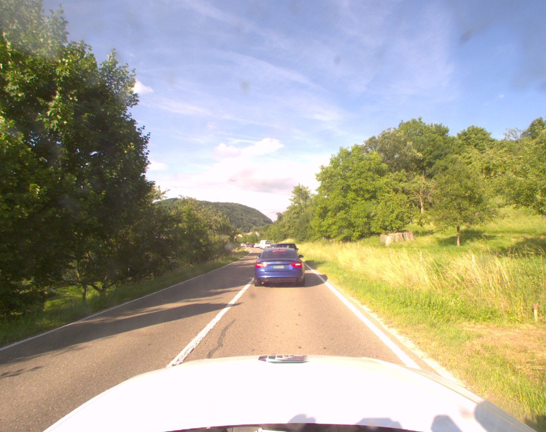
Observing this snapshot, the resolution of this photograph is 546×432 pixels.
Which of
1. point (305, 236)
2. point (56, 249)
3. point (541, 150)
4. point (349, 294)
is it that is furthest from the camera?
point (305, 236)

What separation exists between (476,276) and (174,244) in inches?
495

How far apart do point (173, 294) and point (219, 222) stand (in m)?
29.2

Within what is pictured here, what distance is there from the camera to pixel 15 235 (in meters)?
6.91

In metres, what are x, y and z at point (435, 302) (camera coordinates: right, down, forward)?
(3.43, 1.80, 6.12)

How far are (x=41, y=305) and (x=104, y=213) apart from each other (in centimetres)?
309

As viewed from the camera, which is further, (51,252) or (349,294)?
(349,294)

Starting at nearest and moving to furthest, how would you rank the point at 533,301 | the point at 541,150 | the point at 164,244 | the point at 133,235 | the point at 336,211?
1. the point at 533,301
2. the point at 541,150
3. the point at 164,244
4. the point at 133,235
5. the point at 336,211

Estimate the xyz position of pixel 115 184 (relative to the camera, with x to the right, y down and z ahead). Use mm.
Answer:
(-4669, -884, 9108)

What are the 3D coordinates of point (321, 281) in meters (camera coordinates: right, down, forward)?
(1.94, 2.60, 11.78)

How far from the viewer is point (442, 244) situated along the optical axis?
20111 mm

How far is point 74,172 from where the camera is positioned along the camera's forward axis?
8562mm

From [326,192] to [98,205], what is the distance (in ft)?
97.6

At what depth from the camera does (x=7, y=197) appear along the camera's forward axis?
20.0 ft

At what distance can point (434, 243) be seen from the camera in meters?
21.0

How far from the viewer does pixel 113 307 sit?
24.7ft

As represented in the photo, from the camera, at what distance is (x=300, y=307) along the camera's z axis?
22.7 ft

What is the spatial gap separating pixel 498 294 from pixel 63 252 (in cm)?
993

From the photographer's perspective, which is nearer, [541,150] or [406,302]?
[406,302]

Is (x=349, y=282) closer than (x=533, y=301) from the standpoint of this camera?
No

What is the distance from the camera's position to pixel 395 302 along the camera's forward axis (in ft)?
21.6

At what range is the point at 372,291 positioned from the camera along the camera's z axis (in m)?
8.44

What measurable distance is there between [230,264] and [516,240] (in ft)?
61.3
